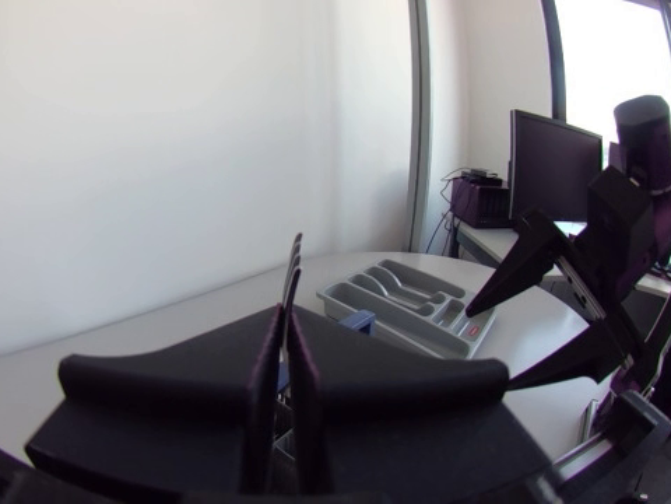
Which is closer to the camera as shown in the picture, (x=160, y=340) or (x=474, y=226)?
(x=160, y=340)

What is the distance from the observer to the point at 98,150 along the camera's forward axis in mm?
486

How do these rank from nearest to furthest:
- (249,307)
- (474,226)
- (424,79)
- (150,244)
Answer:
(150,244) < (249,307) < (424,79) < (474,226)

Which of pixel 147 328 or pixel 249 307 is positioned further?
pixel 249 307

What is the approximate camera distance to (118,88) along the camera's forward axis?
0.47 meters

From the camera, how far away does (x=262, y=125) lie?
0.78 metres

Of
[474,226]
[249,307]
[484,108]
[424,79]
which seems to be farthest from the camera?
[484,108]

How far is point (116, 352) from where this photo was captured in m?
0.50

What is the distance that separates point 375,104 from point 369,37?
273 mm

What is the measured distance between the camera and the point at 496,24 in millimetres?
1604

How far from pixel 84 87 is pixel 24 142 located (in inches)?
6.63

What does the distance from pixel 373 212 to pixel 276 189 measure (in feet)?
1.73

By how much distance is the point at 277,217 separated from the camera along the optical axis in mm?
909

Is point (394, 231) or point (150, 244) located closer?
point (150, 244)

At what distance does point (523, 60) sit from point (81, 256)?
2.52 meters

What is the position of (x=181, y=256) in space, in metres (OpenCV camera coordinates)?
(-0.373, 0.016, 0.706)

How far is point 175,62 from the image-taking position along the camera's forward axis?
55.0cm

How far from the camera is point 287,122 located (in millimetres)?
842

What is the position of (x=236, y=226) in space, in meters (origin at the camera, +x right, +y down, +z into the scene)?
(-0.260, -0.068, 0.810)

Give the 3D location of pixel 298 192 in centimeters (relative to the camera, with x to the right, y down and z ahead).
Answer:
(-11.1, -18.1, 94.7)

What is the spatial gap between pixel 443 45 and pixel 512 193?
3.468 feet

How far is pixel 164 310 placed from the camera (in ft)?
2.20
